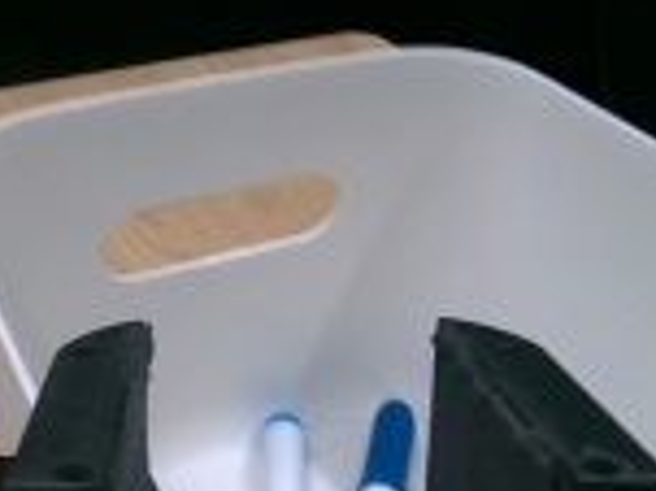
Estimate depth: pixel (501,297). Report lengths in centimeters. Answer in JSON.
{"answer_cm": 32.8}
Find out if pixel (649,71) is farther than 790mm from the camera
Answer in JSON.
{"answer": true}
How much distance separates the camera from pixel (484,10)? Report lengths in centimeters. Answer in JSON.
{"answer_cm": 159.1}
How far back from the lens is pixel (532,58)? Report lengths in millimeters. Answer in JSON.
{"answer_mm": 1650}
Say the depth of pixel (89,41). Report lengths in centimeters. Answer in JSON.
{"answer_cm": 125.7}
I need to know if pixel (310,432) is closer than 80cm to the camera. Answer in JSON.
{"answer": true}
